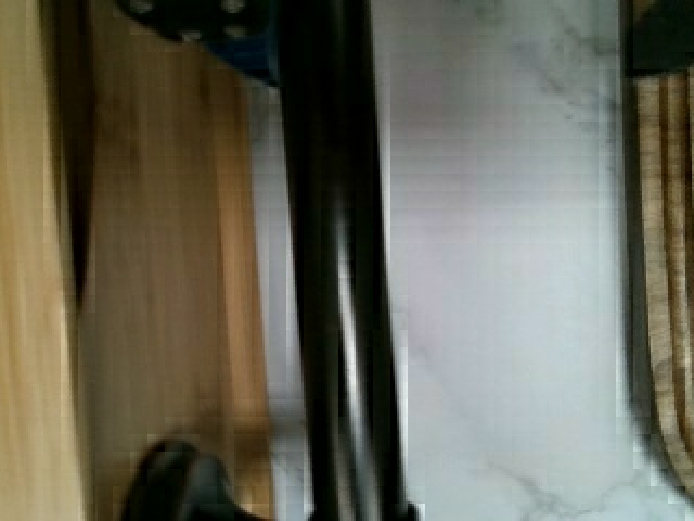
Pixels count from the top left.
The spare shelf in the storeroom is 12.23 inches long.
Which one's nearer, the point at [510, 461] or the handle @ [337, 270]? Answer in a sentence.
The handle @ [337, 270] sits closer.
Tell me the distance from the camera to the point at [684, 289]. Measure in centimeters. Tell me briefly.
Maybe 20cm.
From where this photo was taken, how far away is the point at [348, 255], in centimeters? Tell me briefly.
Somewhere near 14cm.
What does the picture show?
A blurry close-up of a shiny black bar in front of a white marbled surface, with wood on both sides.
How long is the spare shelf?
12.23 inches
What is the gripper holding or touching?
It isn't clearly holding anything, though a glossy black bar is close by.
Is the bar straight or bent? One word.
Straight
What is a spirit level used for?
It is used to check whether a surface is level or plumb.
